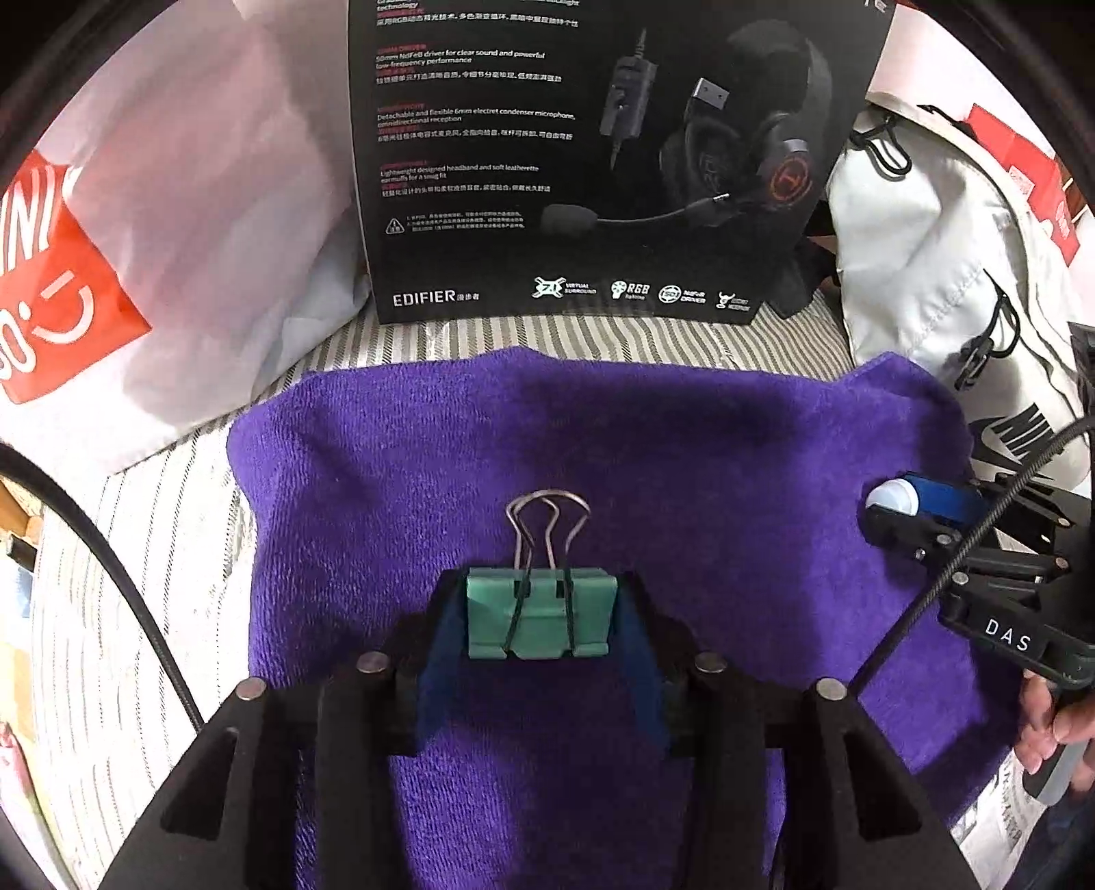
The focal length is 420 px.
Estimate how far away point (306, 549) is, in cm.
10.2
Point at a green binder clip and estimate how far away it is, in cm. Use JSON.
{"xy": [530, 613], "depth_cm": 11.0}
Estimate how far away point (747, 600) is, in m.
0.133
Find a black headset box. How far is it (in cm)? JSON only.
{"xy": [549, 155], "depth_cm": 12.1}
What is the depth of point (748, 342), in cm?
21.2
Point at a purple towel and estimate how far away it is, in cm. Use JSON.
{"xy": [724, 486], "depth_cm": 15.3}
